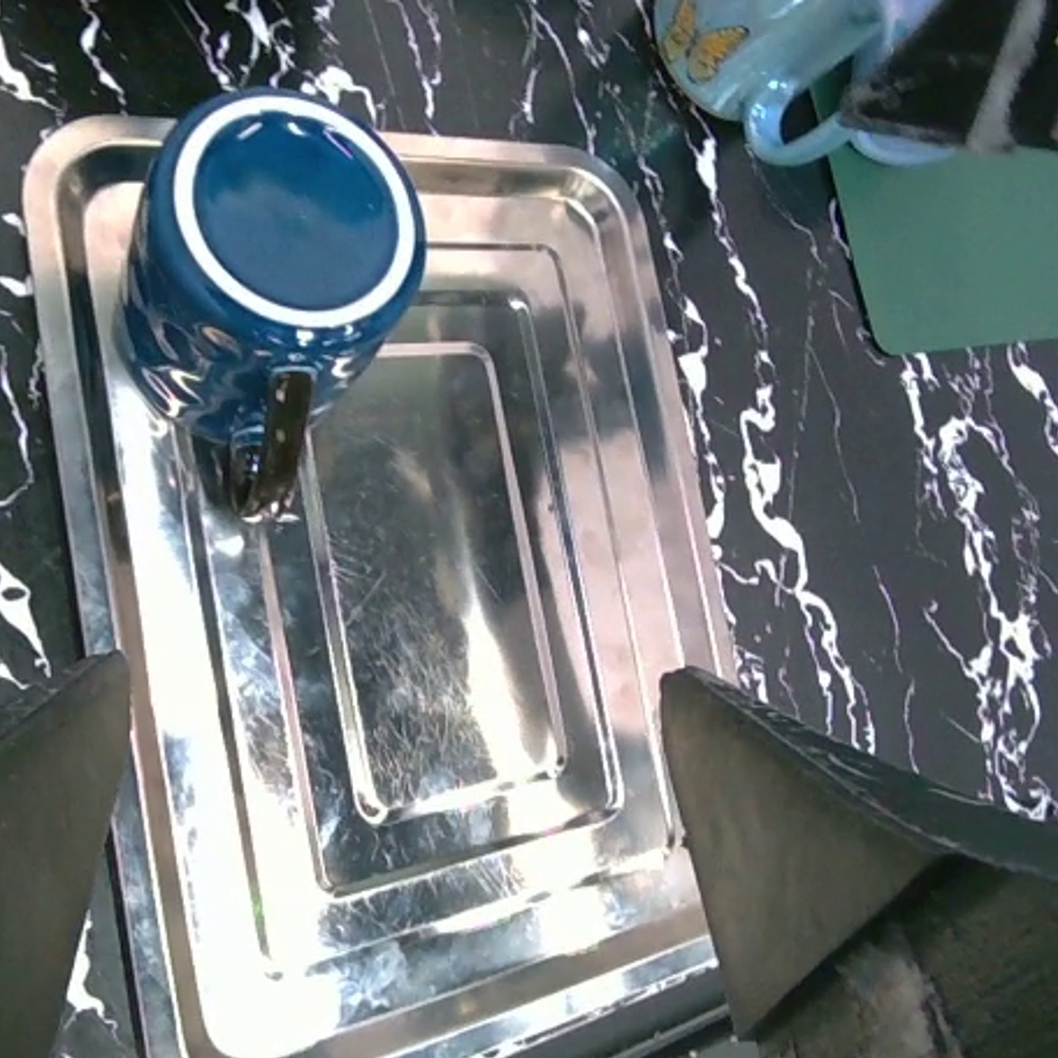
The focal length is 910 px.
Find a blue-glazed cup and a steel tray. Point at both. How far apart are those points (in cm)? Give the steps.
Blue-glazed cup: pixel (277, 249), depth: about 25.2 cm
Steel tray: pixel (404, 864), depth: about 32.7 cm
Gap across the image: about 19.9 cm
Depth gap = 32.7 - 25.2 = 7.5 cm
Straight-line distance = sqrt(gap across the image^2 + depth gap^2) = sqrt(19.9^2 + 7.5^2) = 21.3 cm
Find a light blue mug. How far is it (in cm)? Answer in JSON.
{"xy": [741, 56], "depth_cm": 40.4}
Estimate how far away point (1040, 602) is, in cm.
48.9
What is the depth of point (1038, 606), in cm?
48.8
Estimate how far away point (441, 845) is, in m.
0.334
